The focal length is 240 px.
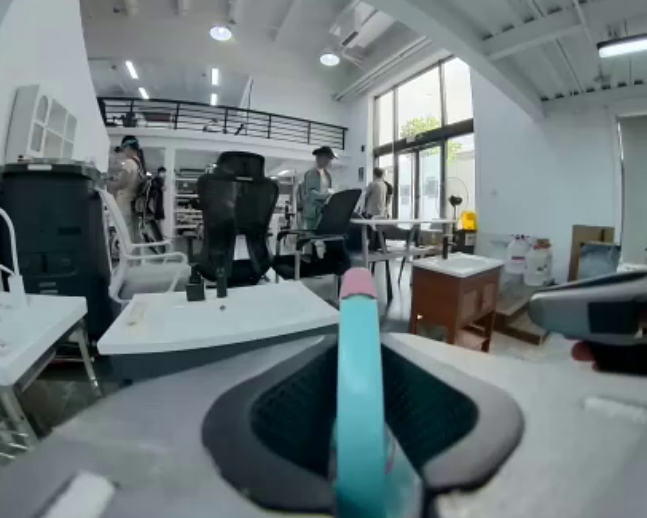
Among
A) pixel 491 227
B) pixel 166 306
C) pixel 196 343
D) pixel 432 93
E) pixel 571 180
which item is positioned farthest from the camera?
pixel 432 93

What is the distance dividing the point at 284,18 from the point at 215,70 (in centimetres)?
223.2

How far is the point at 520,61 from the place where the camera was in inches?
62.16

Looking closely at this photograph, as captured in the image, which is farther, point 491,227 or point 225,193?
point 491,227

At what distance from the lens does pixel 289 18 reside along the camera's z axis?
3853 mm

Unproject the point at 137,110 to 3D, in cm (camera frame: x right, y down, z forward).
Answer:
(-487.4, -350.3, 462.8)

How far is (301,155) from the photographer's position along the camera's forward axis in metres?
5.999

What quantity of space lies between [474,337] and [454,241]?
2.602 metres

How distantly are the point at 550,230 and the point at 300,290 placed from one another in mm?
3755

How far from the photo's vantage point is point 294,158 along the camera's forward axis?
5935 millimetres

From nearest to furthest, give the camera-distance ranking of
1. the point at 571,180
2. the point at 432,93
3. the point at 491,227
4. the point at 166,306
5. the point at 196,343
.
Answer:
1. the point at 196,343
2. the point at 166,306
3. the point at 571,180
4. the point at 491,227
5. the point at 432,93

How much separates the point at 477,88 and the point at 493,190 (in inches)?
76.27

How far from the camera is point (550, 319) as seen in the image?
0.121 metres

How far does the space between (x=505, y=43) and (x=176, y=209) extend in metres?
6.709

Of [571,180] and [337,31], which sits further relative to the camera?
[337,31]

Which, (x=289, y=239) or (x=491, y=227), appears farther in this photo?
(x=491, y=227)

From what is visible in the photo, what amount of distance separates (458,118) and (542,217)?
258.6 centimetres

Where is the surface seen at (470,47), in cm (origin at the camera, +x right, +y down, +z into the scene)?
(127.4, -180.6, 134.7)

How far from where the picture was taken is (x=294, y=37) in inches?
177.51

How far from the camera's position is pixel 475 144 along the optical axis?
3447 millimetres

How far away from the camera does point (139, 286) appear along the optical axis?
1072 mm

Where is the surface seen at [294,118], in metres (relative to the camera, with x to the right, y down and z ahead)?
(-0.864, -3.731, 5.750)

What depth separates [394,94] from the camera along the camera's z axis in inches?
201.19
